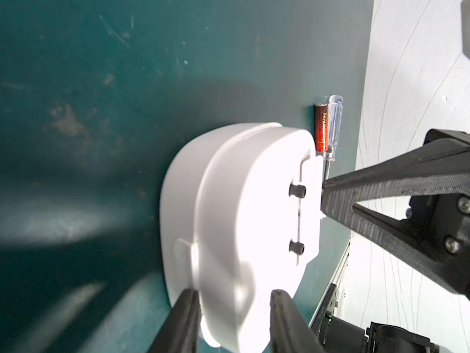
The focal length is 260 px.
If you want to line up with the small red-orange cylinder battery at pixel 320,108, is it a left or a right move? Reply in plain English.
To grasp the small red-orange cylinder battery at pixel 320,108, the jaws have to slide right.

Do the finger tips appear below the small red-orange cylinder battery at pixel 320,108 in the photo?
Yes.

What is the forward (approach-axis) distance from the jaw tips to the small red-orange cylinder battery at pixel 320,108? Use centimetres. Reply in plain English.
For the fingertips to be even with the small red-orange cylinder battery at pixel 320,108, the arm must advance 19.3 centimetres.

